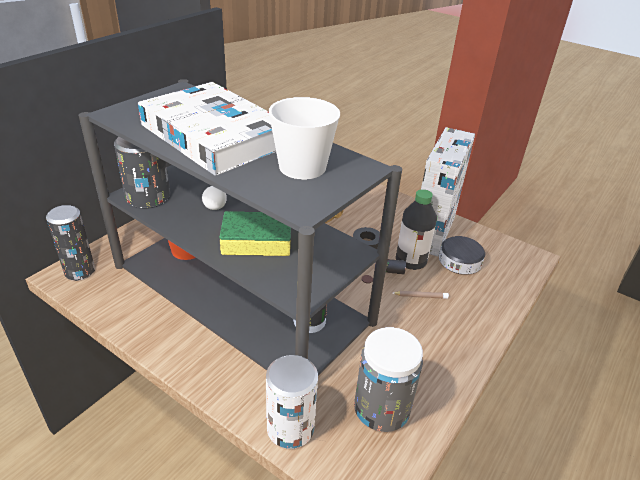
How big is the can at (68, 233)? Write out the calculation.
Actual size ≈ 13.8 cm
Edge pixels: (60, 206), (83, 279)
Size in pixels = sqrt((83 - 60)^2 + (279 - 206)^2) = 77 px
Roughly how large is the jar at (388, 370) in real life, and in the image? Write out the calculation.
Actual size ≈ 14.9 cm
Edge pixels: (374, 429), (399, 329)
Size in pixels = sqrt((399 - 374)^2 + (429 - 329)^2) = 103 px
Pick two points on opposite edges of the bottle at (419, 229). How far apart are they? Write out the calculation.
Actual size ≈ 5.8 cm
Edge pixels: (401, 226), (433, 232)
Size in pixels = sqrt((433 - 401)^2 + (232 - 226)^2) = 33 px
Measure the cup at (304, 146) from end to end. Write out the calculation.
Actual size ≈ 11.1 cm
Edge pixels: (304, 97), (304, 178)
Size in pixels = 178 - 97 = 81 px
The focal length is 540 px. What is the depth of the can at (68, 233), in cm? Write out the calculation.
Depth = focal length * actual size / size in pixels = 540 * 13.8 / 77 = 96.8 cm
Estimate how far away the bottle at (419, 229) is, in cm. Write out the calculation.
Depth = focal length * actual size / size in pixels = 540 * 5.8 / 33 = 94.9 cm
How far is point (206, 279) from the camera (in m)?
0.98
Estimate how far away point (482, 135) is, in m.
1.84
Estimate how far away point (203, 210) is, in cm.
89.3
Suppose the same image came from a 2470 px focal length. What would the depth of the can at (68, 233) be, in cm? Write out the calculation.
Depth = focal length * actual size / size in pixels = 2470 * 13.8 / 77 = 442.7 cm
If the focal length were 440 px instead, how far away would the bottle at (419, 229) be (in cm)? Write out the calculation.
Depth = focal length * actual size / size in pixels = 440 * 5.8 / 33 = 77.3 cm
